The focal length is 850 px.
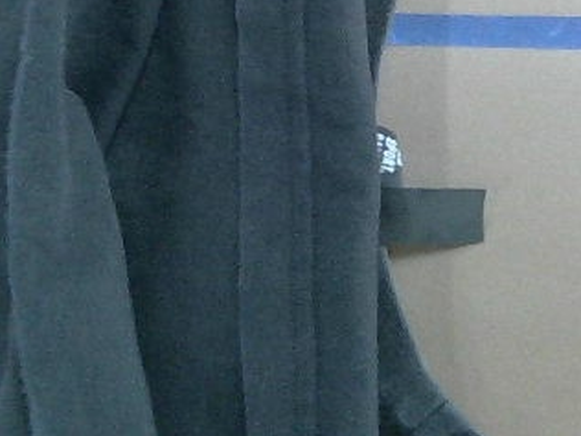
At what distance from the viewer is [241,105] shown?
22.6cm

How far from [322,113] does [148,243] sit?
0.192 feet

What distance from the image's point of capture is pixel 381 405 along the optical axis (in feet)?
0.733

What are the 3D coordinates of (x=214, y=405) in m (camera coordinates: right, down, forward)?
(-0.020, 0.048, 0.223)

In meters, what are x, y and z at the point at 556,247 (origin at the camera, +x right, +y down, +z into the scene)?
(0.073, 0.008, 0.233)

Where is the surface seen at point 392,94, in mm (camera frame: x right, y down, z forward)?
(30, -36, 244)

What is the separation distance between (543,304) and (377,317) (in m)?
0.045

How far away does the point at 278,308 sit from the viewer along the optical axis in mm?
219

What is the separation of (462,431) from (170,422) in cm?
7.5

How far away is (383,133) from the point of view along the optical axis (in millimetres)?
239

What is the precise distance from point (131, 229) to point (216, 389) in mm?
48

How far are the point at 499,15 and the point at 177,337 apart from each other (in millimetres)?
129

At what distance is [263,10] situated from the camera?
0.225 metres

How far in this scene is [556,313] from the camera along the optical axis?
0.759ft

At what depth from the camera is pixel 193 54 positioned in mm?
233

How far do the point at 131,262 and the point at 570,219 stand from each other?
120 millimetres

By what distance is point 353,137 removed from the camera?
0.223 m

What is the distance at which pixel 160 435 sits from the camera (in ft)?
0.736
